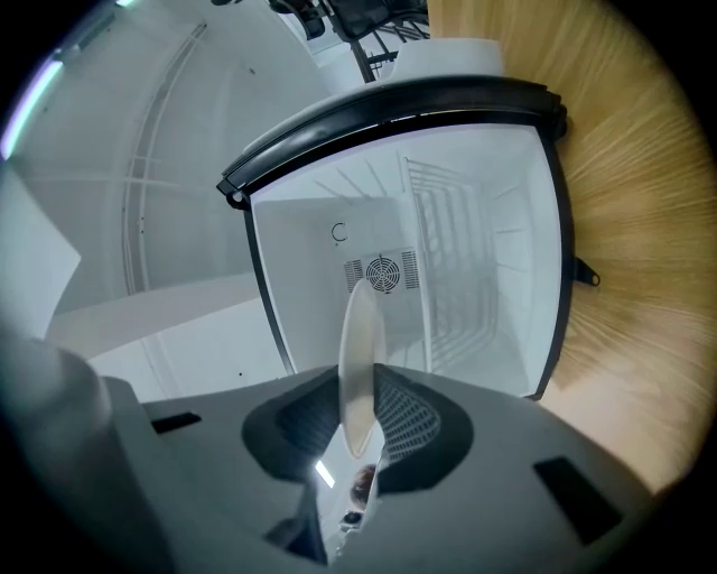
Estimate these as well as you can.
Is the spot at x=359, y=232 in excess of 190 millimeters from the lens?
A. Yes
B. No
A. Yes
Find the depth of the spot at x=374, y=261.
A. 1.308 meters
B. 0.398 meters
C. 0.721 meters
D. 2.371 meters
B. 0.398 meters
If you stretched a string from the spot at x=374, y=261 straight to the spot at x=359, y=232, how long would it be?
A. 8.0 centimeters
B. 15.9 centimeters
A. 8.0 centimeters
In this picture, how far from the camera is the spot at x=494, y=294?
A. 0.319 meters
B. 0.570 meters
A. 0.319 meters
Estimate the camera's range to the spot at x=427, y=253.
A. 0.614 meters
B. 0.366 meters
B. 0.366 meters
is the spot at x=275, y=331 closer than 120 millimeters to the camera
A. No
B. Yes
A. No
